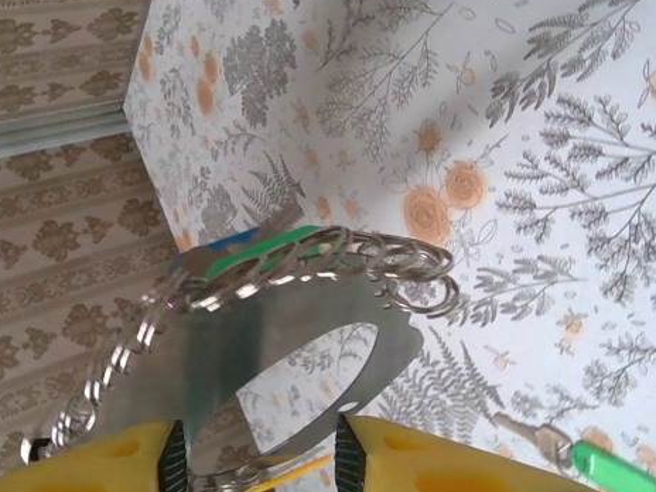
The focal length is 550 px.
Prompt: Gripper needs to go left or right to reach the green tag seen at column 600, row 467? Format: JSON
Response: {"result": "right"}

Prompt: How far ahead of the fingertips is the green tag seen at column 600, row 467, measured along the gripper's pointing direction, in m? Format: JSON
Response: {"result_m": 0.148}

